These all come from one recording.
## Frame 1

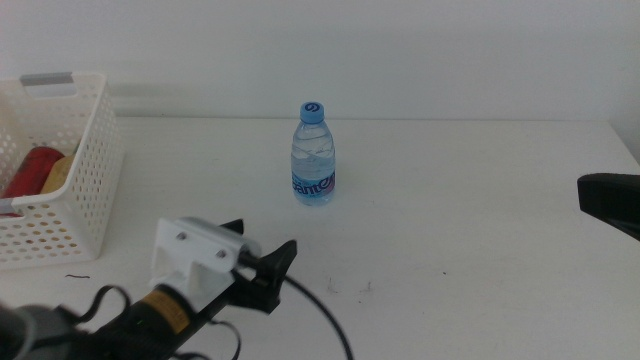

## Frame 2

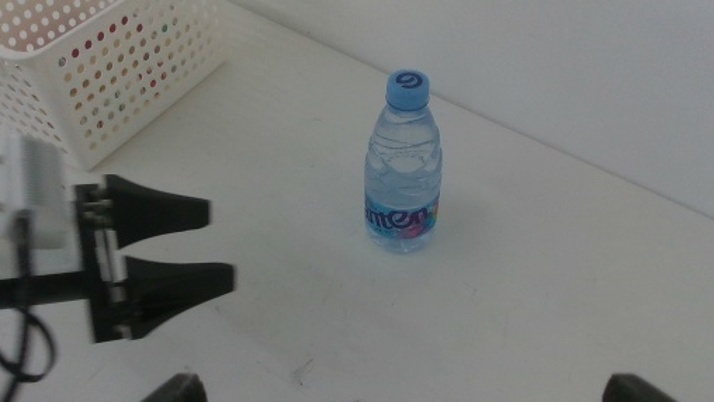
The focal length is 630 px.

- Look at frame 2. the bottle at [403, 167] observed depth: 49.0 centimetres
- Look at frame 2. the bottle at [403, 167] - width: 6.1 centimetres
